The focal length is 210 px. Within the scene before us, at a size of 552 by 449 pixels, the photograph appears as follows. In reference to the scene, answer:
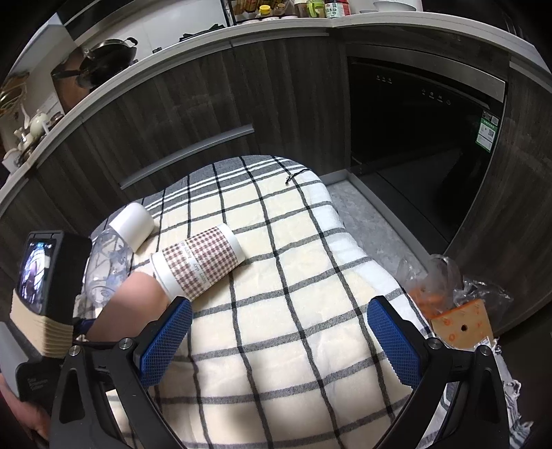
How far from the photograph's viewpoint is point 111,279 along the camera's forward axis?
0.22 metres

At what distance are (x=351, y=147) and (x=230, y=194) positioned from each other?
2.425 feet

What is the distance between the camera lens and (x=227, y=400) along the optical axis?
0.15 meters

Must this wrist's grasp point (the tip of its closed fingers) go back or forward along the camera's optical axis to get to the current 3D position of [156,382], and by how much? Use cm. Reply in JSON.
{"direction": "back", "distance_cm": 6.9}

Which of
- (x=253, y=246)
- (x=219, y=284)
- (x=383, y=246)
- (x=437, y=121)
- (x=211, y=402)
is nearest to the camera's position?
(x=211, y=402)

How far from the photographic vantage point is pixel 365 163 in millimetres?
825

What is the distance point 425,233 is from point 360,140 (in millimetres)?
460

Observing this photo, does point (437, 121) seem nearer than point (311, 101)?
Yes

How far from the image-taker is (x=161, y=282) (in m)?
0.18

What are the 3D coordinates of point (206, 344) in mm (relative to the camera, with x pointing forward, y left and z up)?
(196, 77, -113)

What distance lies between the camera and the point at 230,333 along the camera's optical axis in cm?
20.2

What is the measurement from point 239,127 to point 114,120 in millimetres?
486

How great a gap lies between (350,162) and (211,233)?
2.959 ft

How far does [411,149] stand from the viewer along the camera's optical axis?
52.2 centimetres

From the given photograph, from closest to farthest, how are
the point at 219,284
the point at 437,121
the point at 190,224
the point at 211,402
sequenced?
the point at 211,402 < the point at 219,284 < the point at 190,224 < the point at 437,121

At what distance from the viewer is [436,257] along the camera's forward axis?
0.46 m

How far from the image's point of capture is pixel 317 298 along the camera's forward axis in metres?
0.21

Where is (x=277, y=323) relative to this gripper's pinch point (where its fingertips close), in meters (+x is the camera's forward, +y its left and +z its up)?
(0.073, 0.003, -0.048)

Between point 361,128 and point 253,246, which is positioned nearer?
point 253,246

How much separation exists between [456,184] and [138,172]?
1063 millimetres

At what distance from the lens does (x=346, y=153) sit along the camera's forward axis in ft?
3.01

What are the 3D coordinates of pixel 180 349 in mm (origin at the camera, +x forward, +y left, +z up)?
(194, 109, -123)

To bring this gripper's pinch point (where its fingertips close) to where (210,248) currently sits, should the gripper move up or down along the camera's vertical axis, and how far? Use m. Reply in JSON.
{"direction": "up", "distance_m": 0.026}

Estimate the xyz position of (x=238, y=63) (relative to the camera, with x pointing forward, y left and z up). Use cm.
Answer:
(52.2, 13.4, 58.4)

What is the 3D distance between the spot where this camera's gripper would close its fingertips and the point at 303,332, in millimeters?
85

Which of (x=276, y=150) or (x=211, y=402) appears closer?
(x=211, y=402)

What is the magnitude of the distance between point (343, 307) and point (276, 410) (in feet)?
0.39
